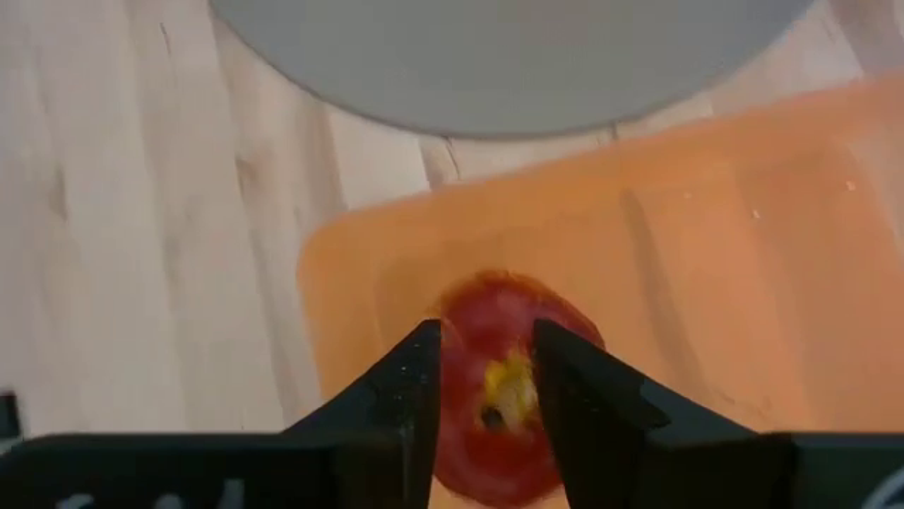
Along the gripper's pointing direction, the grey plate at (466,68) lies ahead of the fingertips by 14.3 centimetres.
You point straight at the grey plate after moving 0.2 centimetres to the left and 6.4 centimetres up.
